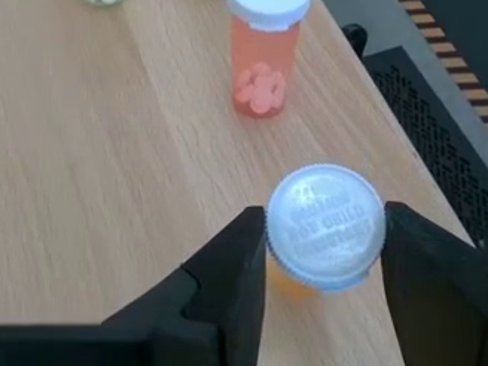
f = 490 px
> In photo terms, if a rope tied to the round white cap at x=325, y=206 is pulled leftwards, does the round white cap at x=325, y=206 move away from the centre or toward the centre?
toward the centre
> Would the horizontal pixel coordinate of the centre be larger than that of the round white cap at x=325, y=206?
no
